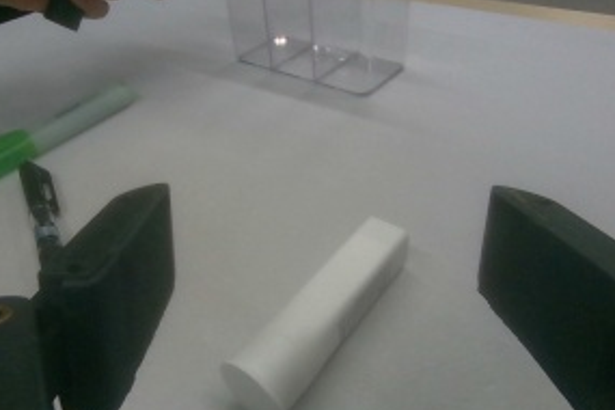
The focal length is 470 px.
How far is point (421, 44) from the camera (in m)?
0.384
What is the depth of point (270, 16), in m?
0.337
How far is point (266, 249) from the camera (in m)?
0.220
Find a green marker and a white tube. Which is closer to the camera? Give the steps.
Green marker: at (22, 143), depth ~ 29.2 cm
White tube: at (270, 372), depth ~ 14.5 cm
Depths: 14.5 < 29.2
Answer: white tube
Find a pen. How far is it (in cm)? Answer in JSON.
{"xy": [37, 186], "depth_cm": 26.1}
